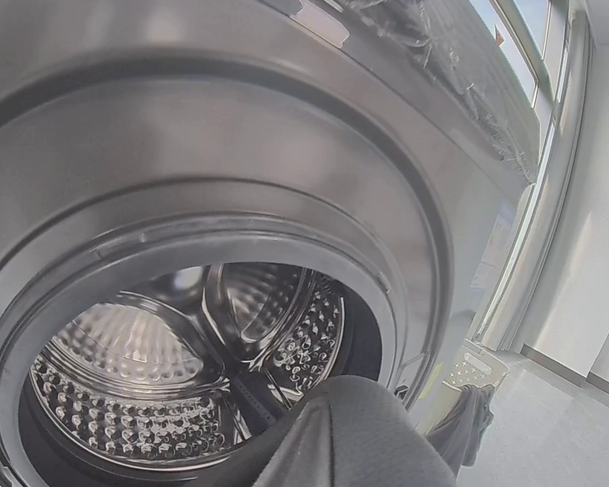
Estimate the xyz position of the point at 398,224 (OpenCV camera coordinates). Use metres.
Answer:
(0.066, -0.014, 0.194)

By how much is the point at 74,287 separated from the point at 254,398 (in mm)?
421

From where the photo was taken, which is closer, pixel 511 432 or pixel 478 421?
pixel 478 421

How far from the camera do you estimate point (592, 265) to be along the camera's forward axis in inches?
57.00

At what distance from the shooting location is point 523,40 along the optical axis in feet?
4.104

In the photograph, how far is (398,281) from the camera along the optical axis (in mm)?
220

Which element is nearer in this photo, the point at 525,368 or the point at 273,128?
the point at 273,128

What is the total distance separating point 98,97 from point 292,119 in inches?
3.32

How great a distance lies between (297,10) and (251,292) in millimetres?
470

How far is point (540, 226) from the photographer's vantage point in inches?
66.10

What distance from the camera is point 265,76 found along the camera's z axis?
0.376ft

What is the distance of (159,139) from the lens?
0.107 metres

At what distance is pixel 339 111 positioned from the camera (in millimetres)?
138

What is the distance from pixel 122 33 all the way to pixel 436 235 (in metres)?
0.232

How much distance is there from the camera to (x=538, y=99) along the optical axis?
1.532 meters

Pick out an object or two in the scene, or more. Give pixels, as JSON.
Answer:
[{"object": "drum", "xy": [170, 368]}]

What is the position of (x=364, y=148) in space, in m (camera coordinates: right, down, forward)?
(0.034, -0.054, 0.156)

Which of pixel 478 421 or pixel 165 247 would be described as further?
pixel 478 421
